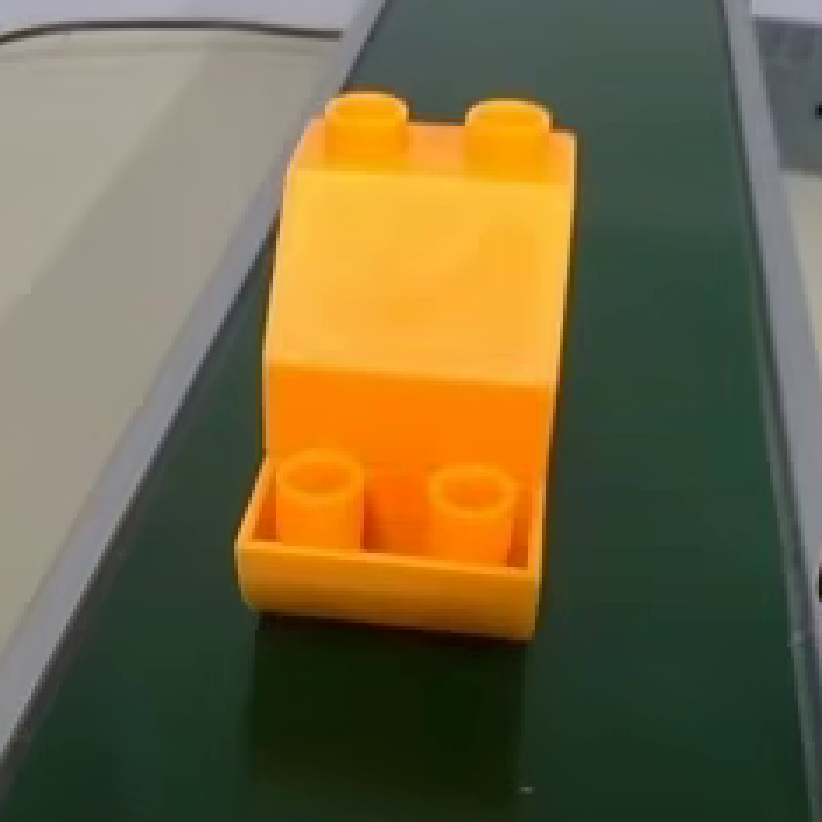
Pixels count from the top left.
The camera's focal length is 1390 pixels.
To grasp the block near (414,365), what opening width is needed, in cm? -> The block near (414,365): about 3.0 cm.
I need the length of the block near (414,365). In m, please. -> It measures roughly 0.056 m.
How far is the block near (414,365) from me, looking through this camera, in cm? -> The depth is 14.0 cm.
